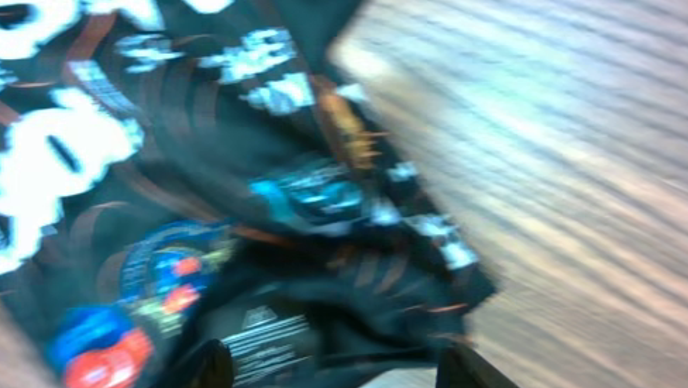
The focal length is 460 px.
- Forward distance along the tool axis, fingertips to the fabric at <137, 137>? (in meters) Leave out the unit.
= 0.109
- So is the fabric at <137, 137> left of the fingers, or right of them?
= left
